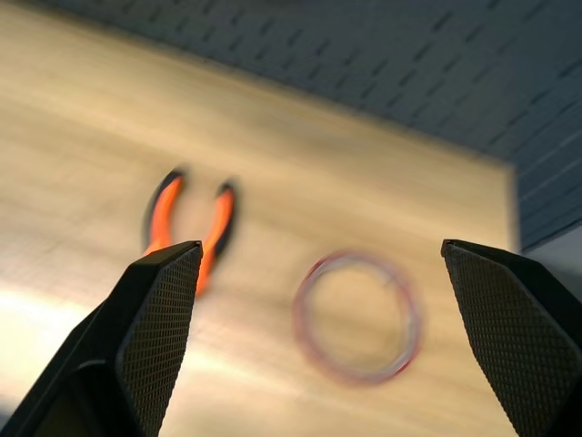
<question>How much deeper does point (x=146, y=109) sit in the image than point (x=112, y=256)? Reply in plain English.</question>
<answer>Point (x=146, y=109) is more remote from the camera than point (x=112, y=256) by 5.9 cm.</answer>
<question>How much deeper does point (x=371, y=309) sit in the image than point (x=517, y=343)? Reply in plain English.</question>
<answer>Point (x=371, y=309) is more remote from the camera than point (x=517, y=343) by 18.7 cm.</answer>
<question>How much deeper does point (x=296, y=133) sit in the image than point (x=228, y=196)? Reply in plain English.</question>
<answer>Point (x=296, y=133) is more remote from the camera than point (x=228, y=196) by 4.7 cm.</answer>
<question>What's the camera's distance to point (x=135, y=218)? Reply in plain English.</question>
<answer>Point (x=135, y=218) is at a depth of 24.9 cm.</answer>
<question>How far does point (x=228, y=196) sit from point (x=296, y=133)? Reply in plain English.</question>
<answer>As the crow flies, point (x=296, y=133) to point (x=228, y=196) is 9.1 cm.</answer>
